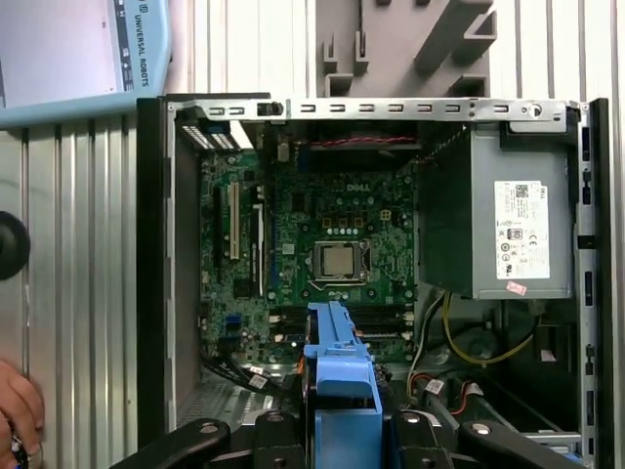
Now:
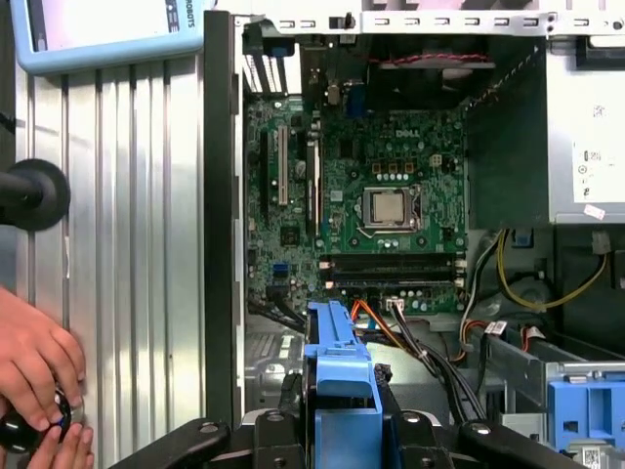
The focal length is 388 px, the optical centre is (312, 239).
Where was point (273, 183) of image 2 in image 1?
[226, 237]
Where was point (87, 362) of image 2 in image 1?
[46, 409]
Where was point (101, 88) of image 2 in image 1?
[60, 141]
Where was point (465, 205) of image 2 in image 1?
[414, 258]
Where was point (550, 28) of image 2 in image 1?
[471, 114]
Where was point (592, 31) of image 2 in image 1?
[511, 117]
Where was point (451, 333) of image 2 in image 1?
[400, 382]
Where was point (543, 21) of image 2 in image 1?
[465, 107]
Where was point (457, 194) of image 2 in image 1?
[407, 248]
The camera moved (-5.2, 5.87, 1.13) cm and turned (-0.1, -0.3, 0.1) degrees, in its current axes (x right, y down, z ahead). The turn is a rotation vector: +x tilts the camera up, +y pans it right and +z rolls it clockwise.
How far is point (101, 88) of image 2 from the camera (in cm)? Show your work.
Same point in image 1: (60, 141)
Lens distortion: small
Corrected for the turn = (60, 141) rotated by (0.1, 0.3, -0.1) degrees = (63, 141)
Disparity in y = 141 - 88 = 53 px
Pixels from centre = 141 - 239 = -98 px
Depth = (focal length * move down - pixels from centre * move ahead) / disparity = (388 * 5.87 - (-98) * 1.13) / 53 = (2277.56 - (-110.74)) / 53 = 2388.3 / 53 = 45.1 cm
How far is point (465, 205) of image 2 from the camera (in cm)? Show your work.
Same point in image 1: (414, 258)
Lens distortion: small
Corrected for the turn = (414, 258) rotated by (0.1, 0.3, -0.1) degrees = (416, 257)
Disparity in y = 257 - 205 = 52 px
Pixels from centre = 257 - 239 = 18 px
Depth = (focal length * move down - pixels from centre * move ahead) / disparity = (388 * 5.87 - 18 * 1.13) / 52 = (2277.56 - 20.34) / 52 = 2257.22 / 52 = 43.4 cm
